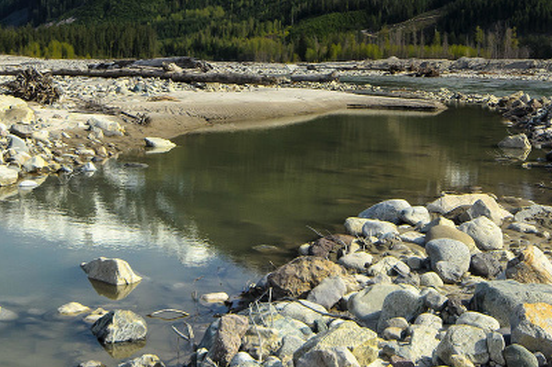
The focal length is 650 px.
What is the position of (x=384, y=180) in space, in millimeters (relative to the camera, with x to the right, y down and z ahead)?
(2847, -130, 17401)

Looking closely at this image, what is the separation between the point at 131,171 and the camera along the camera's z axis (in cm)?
1832

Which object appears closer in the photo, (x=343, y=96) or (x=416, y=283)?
(x=416, y=283)

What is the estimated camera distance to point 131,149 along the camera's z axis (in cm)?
2214

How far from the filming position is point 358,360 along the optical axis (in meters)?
6.30

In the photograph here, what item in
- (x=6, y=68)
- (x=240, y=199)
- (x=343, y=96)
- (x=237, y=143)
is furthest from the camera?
(x=6, y=68)

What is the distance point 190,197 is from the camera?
1518 cm

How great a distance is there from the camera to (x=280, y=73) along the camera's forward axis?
77.8 metres

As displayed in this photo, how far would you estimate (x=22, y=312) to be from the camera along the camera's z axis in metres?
8.33

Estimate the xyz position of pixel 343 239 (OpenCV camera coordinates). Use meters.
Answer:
(1.04, 0.84, 10.48)

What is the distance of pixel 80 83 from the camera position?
43290mm

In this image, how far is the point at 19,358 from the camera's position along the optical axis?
714 cm

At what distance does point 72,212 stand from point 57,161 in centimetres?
535

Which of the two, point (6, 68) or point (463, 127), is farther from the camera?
point (6, 68)

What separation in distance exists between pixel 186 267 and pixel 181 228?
227 centimetres

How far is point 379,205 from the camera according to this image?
12.4 meters

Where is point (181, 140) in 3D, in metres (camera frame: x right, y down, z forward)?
(-3.62, -1.67, 24.60)

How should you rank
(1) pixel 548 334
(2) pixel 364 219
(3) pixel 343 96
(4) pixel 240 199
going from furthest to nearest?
(3) pixel 343 96, (4) pixel 240 199, (2) pixel 364 219, (1) pixel 548 334

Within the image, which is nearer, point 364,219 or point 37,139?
point 364,219

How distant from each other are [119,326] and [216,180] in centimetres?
979

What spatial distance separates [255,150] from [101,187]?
755cm

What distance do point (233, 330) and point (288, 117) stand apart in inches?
1098

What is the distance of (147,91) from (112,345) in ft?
103
